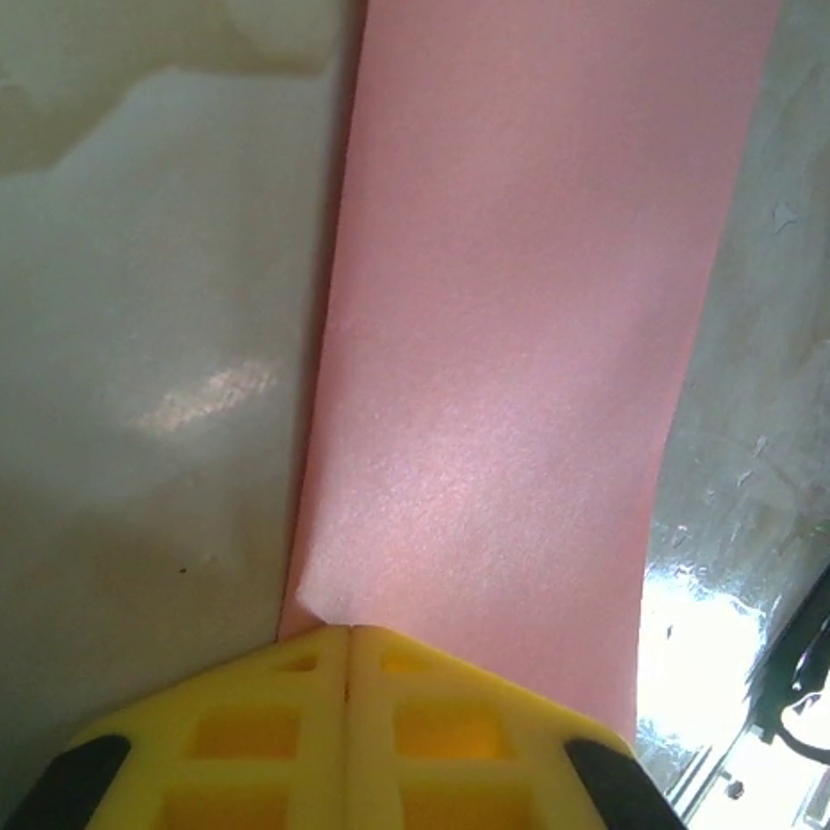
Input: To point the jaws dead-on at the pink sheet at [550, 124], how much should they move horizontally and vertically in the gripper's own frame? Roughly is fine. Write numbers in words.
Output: Three centimetres to the right and seven centimetres up
